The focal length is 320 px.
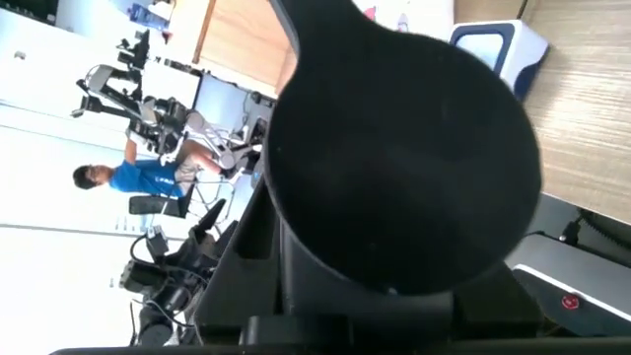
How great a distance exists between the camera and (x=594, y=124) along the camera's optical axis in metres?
0.33

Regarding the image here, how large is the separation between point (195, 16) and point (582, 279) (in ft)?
4.11

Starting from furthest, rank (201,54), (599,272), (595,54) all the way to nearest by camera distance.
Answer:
(201,54) > (599,272) > (595,54)

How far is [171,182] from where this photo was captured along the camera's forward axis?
2780mm

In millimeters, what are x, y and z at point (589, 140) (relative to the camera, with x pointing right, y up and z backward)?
(279, 39, -328)

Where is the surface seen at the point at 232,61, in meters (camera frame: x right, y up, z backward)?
(-0.259, 0.362, -0.994)

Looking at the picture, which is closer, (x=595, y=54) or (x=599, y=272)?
(x=595, y=54)

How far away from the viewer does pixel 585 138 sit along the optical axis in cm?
33.0

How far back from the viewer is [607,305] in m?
0.67

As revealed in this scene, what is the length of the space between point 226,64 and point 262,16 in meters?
0.18

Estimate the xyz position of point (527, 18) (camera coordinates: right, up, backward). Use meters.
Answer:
(0.268, 0.203, -0.405)

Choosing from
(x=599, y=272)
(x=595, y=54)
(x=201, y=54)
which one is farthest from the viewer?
(x=201, y=54)

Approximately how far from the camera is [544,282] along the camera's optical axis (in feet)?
2.52

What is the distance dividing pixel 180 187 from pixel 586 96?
289.3cm

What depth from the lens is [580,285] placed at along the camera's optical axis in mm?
712

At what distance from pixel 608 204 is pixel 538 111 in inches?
4.87

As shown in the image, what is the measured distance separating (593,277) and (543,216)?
1.066 ft

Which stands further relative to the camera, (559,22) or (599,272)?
(599,272)

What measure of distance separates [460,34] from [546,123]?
14.8 cm

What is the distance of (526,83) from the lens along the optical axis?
380mm

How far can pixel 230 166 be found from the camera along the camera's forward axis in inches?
91.15

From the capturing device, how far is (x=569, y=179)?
0.34 meters
